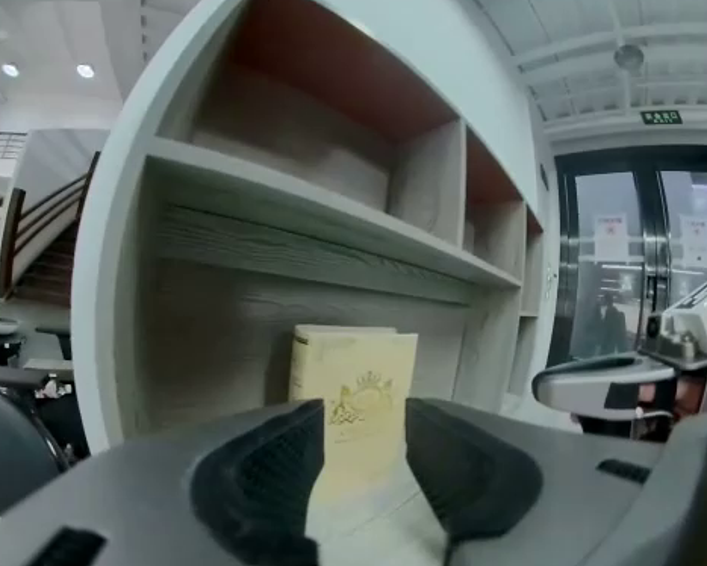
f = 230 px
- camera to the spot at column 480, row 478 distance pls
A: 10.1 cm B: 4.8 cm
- B
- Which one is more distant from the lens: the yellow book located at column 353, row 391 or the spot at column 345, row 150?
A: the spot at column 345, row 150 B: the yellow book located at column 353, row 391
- A
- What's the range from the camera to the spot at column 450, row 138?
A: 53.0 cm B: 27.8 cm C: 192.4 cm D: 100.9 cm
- B
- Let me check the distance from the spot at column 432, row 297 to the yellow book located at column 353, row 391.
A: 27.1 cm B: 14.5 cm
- A
